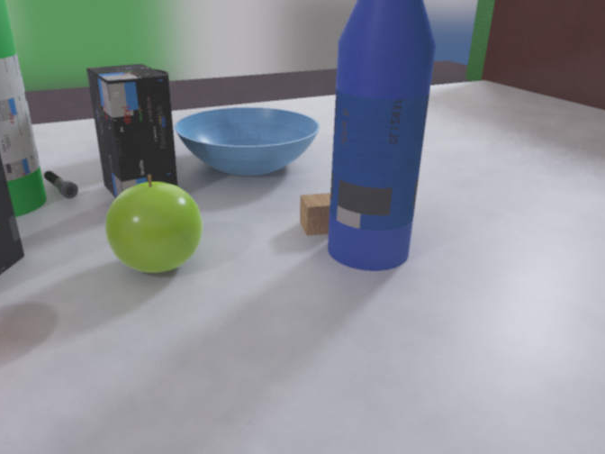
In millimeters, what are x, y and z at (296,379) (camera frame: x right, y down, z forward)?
(-4, 98, 341)

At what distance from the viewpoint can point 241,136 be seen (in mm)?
753

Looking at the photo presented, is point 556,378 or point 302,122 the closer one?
point 556,378

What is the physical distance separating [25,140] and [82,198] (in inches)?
3.42

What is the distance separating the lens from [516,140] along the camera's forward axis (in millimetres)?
826

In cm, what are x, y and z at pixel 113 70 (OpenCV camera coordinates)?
(-19.7, -16.3, 55.2)

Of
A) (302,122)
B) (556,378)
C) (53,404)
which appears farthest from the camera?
(302,122)

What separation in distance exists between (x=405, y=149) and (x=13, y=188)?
390 millimetres

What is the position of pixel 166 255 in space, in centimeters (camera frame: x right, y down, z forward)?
(-10.9, 2.3, 42.1)

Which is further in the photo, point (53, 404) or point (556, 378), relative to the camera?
point (556, 378)

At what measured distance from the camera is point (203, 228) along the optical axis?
1.742 feet

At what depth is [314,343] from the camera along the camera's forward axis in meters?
0.374

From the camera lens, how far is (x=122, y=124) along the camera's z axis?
529 mm

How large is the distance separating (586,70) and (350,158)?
83.8cm

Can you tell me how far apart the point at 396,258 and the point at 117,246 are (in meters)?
0.235

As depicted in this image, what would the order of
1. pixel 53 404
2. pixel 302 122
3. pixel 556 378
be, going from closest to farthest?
pixel 53 404 < pixel 556 378 < pixel 302 122

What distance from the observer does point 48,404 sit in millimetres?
317

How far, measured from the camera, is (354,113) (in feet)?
1.349

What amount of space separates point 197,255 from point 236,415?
0.649ft

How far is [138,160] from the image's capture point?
55.2 cm

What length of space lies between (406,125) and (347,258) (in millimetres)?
127

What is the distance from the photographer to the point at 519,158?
75.2cm
